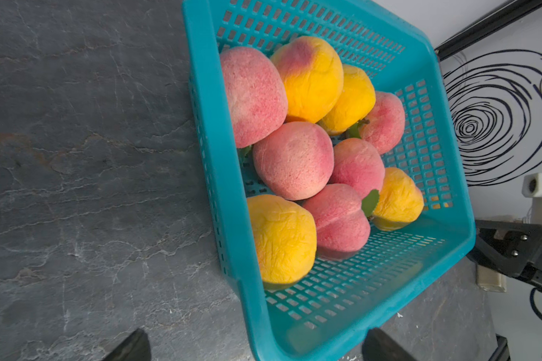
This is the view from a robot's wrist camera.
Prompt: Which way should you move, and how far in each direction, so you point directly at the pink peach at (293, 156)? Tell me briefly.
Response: It needs 0.03 m right and 0.02 m up.

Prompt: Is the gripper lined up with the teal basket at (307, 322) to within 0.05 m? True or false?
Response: false

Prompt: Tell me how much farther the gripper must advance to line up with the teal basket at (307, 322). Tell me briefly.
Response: 0.05 m along the approach axis.

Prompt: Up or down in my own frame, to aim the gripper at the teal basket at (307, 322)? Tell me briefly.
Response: You'd move down.

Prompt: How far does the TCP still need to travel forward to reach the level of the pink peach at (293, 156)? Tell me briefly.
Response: 0.14 m ahead.

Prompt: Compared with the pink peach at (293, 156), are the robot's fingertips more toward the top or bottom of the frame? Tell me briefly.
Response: The robot's fingertips are closer to the bottom edge than the pink peach at (293, 156).

